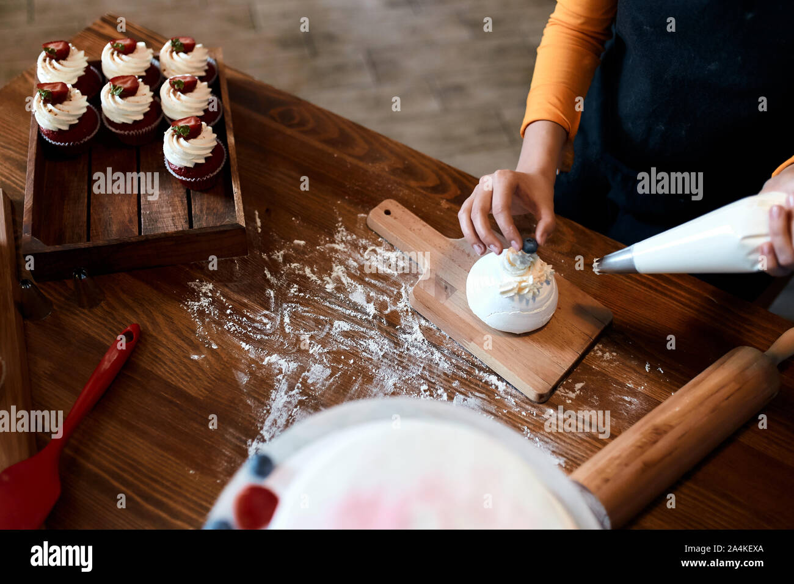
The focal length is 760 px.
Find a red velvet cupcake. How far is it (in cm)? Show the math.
Pixel: (193, 153)
Edge pixels: (179, 120), (209, 188)
Apparent size = sqrt((209 - 179)**2 + (188 - 120)**2) = 74 px
Actual size ~ 8.4 cm
Distance = focal length * actual size / apparent size = 760 * 8.4 / 74 = 86.3 cm
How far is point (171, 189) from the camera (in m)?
0.87
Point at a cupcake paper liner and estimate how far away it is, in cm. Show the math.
Pixel: (199, 180)
Edge pixels: (177, 179), (222, 168)
Apparent size = sqrt((222 - 177)**2 + (179 - 168)**2) = 46 px
Actual size ~ 5.3 cm
Distance = focal length * actual size / apparent size = 760 * 5.3 / 46 = 87.6 cm
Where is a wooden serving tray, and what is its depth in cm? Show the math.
Pixel: (471, 333)
Edge pixels: (367, 221), (574, 364)
Apparent size = sqrt((574 - 367)**2 + (364 - 221)**2) = 252 px
Actual size ~ 26.4 cm
Distance = focal length * actual size / apparent size = 760 * 26.4 / 252 = 79.6 cm
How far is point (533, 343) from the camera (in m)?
0.77
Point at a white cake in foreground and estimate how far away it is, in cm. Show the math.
Pixel: (399, 473)
Edge pixels: (233, 477), (598, 509)
Apparent size = sqrt((598 - 233)**2 + (509 - 477)**2) = 366 px
Actual size ~ 22.0 cm
Distance = focal length * actual size / apparent size = 760 * 22.0 / 366 = 45.7 cm
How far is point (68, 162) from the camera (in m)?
0.88
